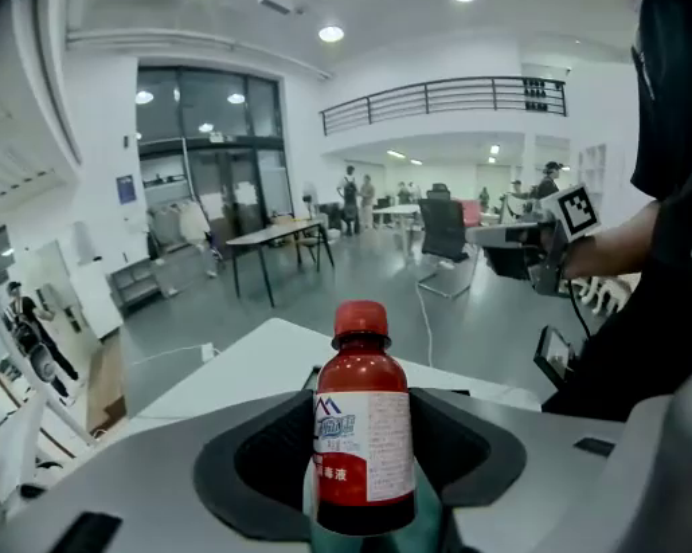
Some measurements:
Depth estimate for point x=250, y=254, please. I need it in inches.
178.9 inches.
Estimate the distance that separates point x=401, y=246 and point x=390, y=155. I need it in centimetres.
368.2 centimetres.
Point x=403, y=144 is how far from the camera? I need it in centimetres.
476.4 centimetres.
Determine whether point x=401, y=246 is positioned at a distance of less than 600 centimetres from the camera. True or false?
True.
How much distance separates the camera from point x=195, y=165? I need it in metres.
3.434 metres.
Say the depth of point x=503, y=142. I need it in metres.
3.482 metres.
